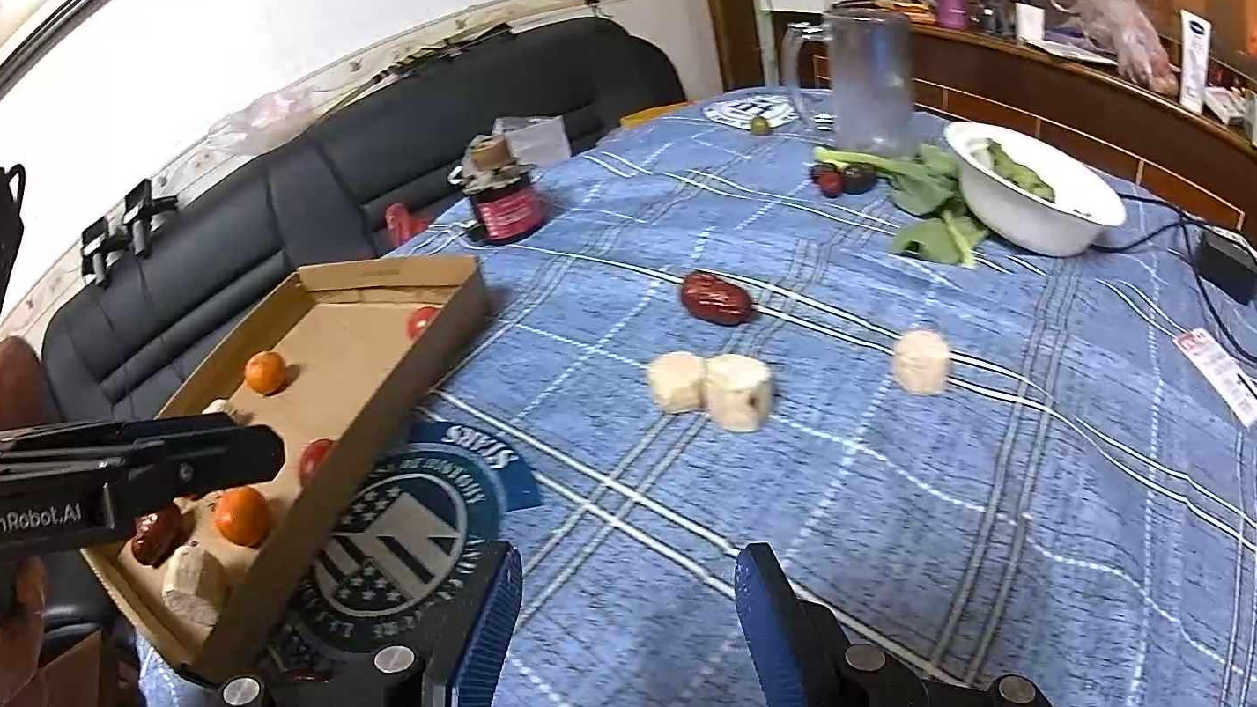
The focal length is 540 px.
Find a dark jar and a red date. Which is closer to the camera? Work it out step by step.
Dark jar: pixel (506, 196), depth ≈ 41.0 cm
Red date: pixel (714, 298), depth ≈ 28.8 cm
Compare the depths: 28.8 < 41.0
Closer to the camera: red date
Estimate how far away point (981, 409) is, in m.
0.219
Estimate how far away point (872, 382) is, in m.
0.245
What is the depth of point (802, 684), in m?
0.072
